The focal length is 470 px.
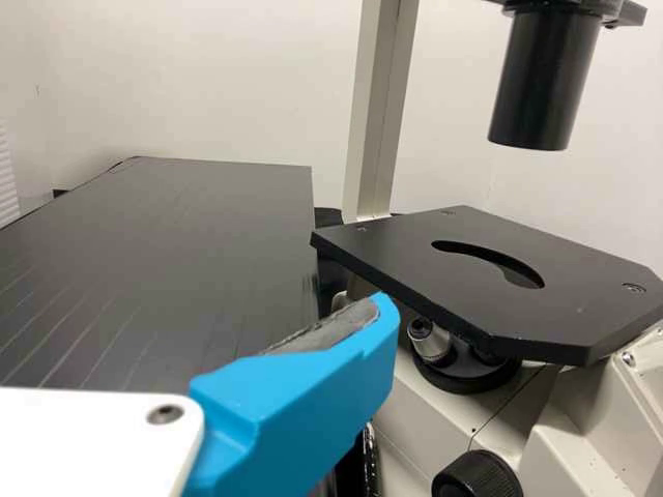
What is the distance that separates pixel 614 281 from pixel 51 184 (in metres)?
1.13

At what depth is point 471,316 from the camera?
0.24 m

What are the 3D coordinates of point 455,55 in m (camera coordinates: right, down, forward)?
(0.253, -0.393, 0.959)

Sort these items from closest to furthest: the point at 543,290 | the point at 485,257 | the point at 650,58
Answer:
the point at 543,290, the point at 485,257, the point at 650,58

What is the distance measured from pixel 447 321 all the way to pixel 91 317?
21.5cm

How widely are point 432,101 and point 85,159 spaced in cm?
77.1

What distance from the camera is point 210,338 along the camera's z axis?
10.99 inches

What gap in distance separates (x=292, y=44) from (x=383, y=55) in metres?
0.64

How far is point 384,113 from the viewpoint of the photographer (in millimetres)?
396

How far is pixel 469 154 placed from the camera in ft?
3.39

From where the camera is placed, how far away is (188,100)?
0.99 m

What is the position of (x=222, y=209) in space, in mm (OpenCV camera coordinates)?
(-120, -42, 513)

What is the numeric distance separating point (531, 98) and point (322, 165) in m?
0.78

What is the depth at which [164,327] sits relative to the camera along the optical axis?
28.6cm

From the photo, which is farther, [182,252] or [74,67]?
[74,67]

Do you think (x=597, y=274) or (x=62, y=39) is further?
(x=62, y=39)

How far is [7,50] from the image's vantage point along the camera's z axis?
92.8 centimetres

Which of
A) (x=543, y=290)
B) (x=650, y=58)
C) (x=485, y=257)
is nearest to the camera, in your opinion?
(x=543, y=290)

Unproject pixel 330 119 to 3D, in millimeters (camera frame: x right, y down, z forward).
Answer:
(0, -276, 1004)

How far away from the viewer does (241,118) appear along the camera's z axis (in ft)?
3.30

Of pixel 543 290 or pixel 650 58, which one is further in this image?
pixel 650 58

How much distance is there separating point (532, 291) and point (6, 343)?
305 mm

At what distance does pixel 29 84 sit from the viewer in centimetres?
98.2
